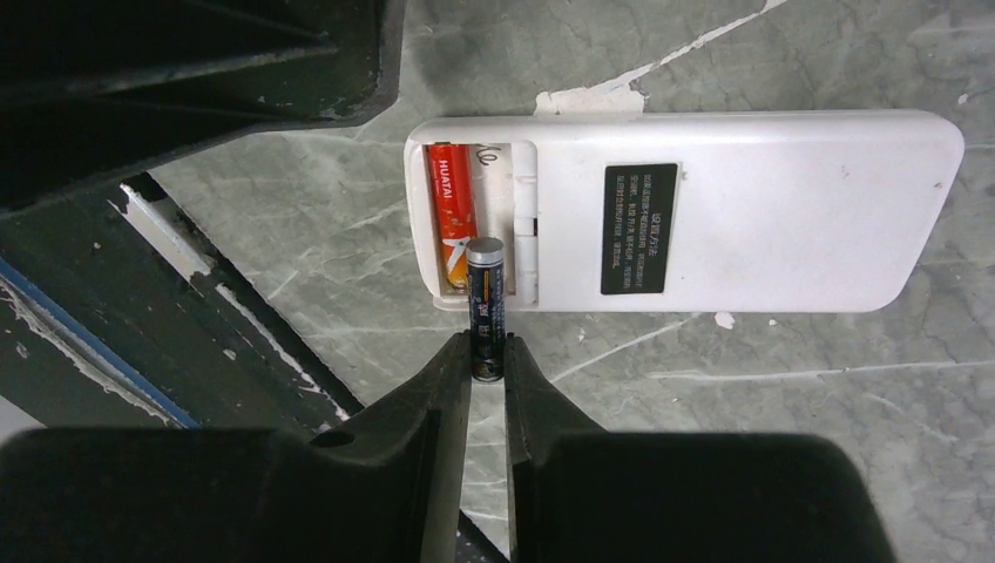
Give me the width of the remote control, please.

Approximately 0.053m.

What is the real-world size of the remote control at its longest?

Probably 0.132m.

